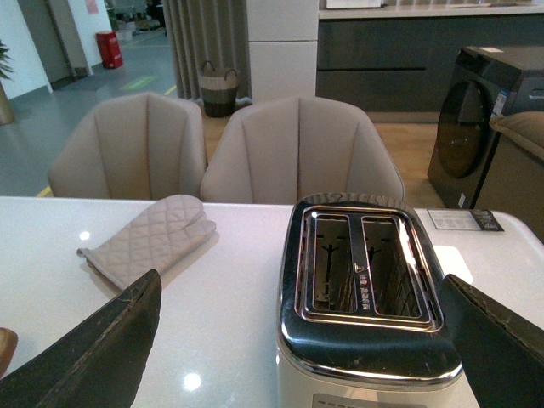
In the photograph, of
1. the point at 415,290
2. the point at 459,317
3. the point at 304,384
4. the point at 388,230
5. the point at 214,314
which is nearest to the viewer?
the point at 459,317

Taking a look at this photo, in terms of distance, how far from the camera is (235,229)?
700 millimetres

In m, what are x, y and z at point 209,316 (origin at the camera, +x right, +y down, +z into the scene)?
(-0.095, 0.166, 0.515)

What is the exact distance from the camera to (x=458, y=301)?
0.091 m

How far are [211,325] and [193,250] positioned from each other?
176 mm

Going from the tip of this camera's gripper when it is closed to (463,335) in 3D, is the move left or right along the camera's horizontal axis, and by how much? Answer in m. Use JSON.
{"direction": "right", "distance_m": 0.043}

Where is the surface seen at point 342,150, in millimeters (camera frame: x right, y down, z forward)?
(184, -148, 880)

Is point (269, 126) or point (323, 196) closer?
point (323, 196)

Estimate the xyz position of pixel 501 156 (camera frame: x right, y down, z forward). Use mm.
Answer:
(1064, -237, 1552)

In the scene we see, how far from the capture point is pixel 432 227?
69.1 cm

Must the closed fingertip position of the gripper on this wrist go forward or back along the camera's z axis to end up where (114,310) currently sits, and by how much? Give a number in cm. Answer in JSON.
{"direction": "back", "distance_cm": 2.2}

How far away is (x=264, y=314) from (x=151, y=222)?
0.300 metres

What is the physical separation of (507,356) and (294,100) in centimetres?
86.9

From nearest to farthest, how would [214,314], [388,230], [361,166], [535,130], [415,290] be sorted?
[415,290] < [388,230] < [214,314] < [361,166] < [535,130]

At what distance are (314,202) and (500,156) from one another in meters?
1.549

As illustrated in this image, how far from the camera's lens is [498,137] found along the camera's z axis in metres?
1.593

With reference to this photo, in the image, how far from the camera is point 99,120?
0.963 meters

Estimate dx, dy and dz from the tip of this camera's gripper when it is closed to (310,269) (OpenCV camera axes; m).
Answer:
(0.029, 0.036, 0.224)

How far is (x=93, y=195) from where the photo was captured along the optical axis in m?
0.990

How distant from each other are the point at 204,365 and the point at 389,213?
310mm

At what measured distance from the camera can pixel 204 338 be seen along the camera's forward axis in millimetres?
484

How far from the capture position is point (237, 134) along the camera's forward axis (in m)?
0.858

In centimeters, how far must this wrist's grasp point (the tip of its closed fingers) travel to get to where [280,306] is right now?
20.4

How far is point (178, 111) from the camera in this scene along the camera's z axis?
92.5 cm

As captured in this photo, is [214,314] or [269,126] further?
[269,126]

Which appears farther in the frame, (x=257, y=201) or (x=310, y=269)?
(x=257, y=201)

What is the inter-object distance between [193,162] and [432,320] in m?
0.720
